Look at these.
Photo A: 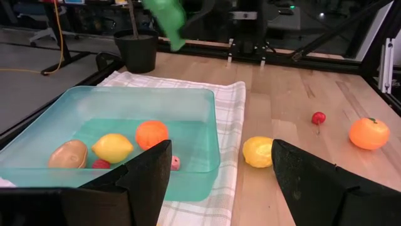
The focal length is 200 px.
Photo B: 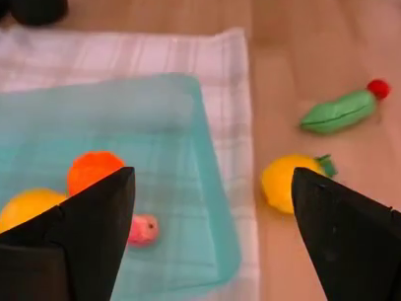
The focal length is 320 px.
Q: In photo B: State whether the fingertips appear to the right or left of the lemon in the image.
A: Left.
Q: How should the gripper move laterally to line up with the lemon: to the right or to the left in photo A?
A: Left.
